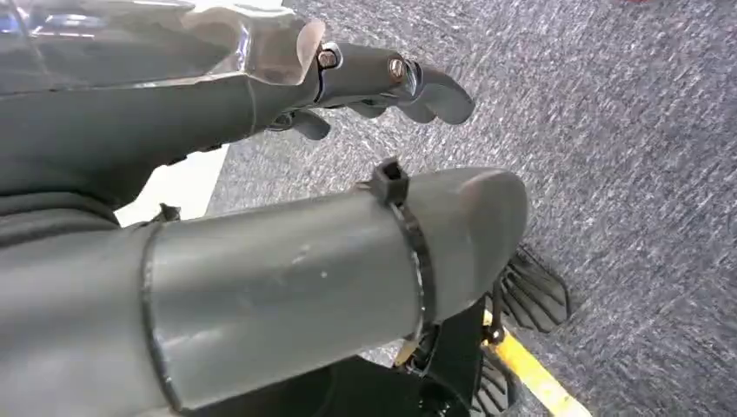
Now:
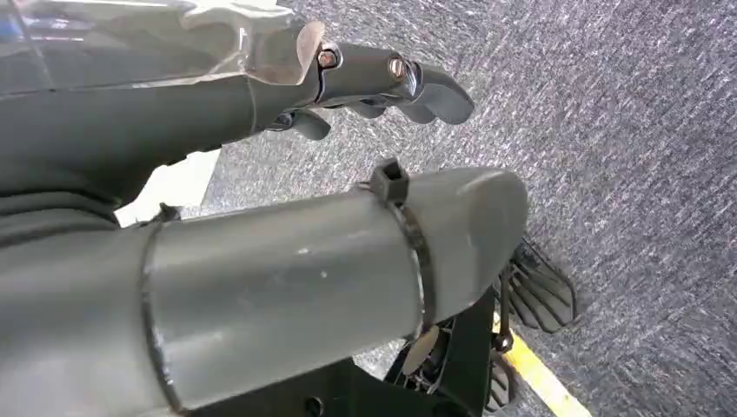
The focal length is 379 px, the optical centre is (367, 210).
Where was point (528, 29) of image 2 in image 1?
[511, 40]
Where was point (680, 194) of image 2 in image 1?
[662, 188]
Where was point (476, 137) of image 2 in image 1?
[466, 144]
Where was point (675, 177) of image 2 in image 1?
[657, 172]
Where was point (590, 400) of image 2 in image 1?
[589, 399]
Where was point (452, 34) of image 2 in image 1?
[439, 47]
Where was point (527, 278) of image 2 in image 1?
[521, 278]
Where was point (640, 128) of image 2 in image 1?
[621, 127]
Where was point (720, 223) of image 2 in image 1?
[702, 215]
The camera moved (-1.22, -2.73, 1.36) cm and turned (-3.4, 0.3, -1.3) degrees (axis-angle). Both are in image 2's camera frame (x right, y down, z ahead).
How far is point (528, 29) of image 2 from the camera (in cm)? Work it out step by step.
Same point in image 1: (511, 40)
Lens distortion: small
Corrected for the turn = (511, 40) rotated by (3.4, -0.3, 1.3) degrees = (517, 16)
Parallax in y = 16 - 29 = -13 px
Pixels from centre = 16 - 210 = -194 px
Depth = (focal length * move down - pixels from centre * move ahead) / parallax = (379 * (-2.73) - (-194) * 1.36) / (-13) = (-1034.67 - (-263.84)) / (-13) = -770.83 / (-13) = 59.3 cm
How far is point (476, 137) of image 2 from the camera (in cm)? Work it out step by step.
Same point in image 1: (466, 144)
Lens distortion: small
Corrected for the turn = (466, 144) rotated by (3.4, -0.3, 1.3) degrees = (467, 123)
Parallax in y = 123 - 137 = -14 px
Pixels from centre = 123 - 210 = -87 px
Depth = (focal length * move down - pixels from centre * move ahead) / parallax = (379 * (-2.73) - (-87) * 1.36) / (-14) = (-1034.67 - (-118.32)) / (-14) = -916.35 / (-14) = 65.5 cm
